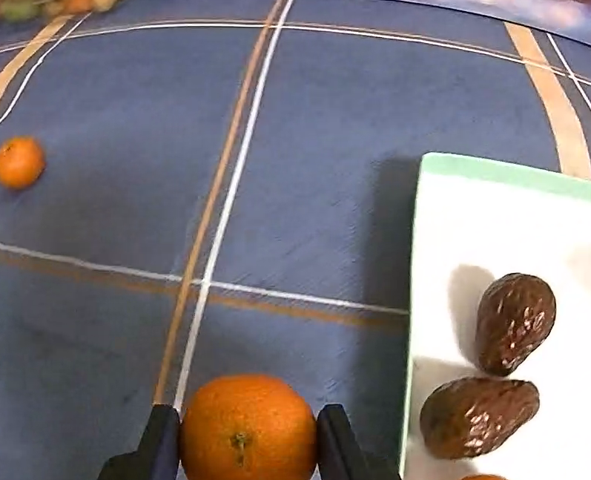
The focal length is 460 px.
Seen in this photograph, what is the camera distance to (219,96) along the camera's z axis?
284 mm

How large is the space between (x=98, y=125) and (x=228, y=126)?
8.9cm

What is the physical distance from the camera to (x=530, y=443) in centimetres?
16.4

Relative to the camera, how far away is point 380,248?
0.723 feet

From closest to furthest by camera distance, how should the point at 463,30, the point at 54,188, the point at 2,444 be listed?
1. the point at 2,444
2. the point at 54,188
3. the point at 463,30

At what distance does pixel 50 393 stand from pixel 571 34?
1.596ft

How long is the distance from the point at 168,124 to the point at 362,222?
0.445 ft

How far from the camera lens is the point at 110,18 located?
368 mm

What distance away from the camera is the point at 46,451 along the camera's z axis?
16.5 cm

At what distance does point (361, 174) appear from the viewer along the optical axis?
245mm

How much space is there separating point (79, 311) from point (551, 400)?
0.752 ft

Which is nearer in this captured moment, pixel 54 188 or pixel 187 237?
pixel 187 237

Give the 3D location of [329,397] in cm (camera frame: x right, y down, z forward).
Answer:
(1.5, 6.5, 18.2)

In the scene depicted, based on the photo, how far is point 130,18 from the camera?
36.2 centimetres

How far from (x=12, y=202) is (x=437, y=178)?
0.25 m

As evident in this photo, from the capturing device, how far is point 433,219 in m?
0.23

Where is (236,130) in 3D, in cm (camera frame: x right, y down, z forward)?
(-3.4, -6.6, 26.6)

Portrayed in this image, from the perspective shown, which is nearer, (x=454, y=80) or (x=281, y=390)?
(x=281, y=390)

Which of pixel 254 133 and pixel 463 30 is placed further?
pixel 463 30

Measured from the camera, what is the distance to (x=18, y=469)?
15.9 centimetres

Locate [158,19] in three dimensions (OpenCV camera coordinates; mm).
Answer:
(-113, -197, 353)

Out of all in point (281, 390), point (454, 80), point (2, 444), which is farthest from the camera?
point (454, 80)

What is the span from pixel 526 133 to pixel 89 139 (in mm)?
280
